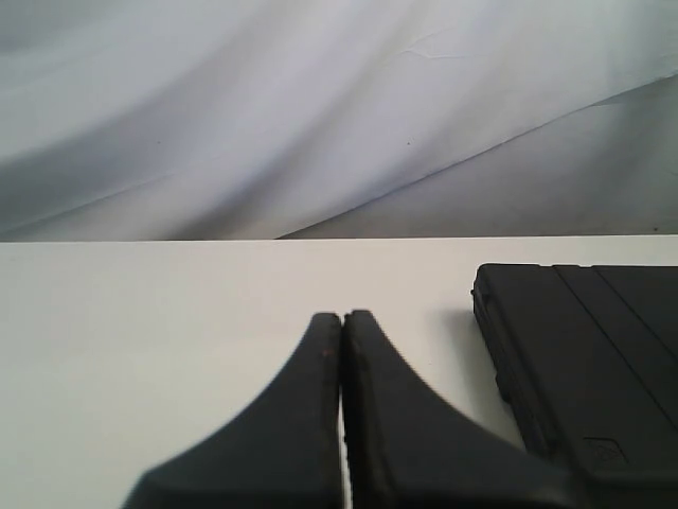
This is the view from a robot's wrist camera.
the spot at (642, 86) range from camera - 911 millimeters
pixel of the table - (160, 298)
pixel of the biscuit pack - not in the image
